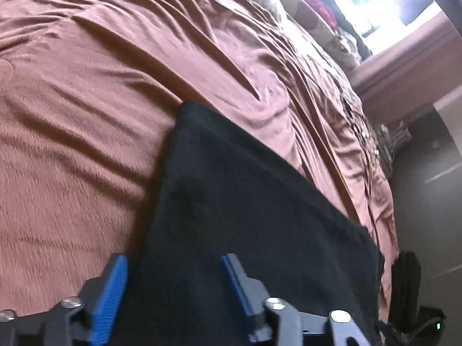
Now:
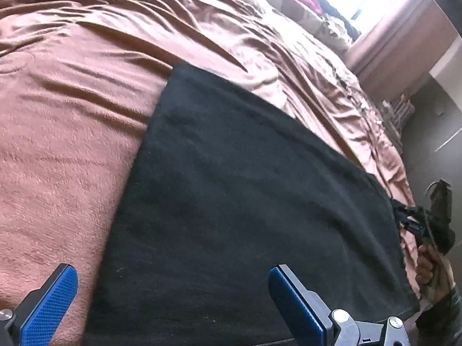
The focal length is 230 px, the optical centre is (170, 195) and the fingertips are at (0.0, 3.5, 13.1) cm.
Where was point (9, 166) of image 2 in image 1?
out of view
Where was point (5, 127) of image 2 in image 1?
out of view
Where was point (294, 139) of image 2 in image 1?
[299, 202]
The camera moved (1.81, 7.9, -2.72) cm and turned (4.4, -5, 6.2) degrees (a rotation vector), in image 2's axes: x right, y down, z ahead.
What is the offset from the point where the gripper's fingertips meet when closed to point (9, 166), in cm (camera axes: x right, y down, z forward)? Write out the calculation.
Match in image 1: out of view, so can't triangulate
Estimated depth ≈ 14.7 cm
Right of the camera ≈ -12.6 cm
Down from the camera ≈ -2.3 cm
Offset = (right, down, depth) − fingertips = (-12.6, -2.3, 14.7) − (0.0, 3.5, 13.1) = (-12.6, -5.8, 1.6) cm
Between the fingers? no
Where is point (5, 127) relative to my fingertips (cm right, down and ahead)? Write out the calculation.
Match in image 1: out of view, so can't triangulate
Estimated depth ≈ 16.0 cm
Right of the camera ≈ -14.7 cm
Down from the camera ≈ -6.1 cm
Offset = (right, down, depth) − fingertips = (-14.7, -6.1, 16.0) − (0.0, 3.5, 13.1) = (-14.7, -9.6, 2.9) cm
Between the fingers? no
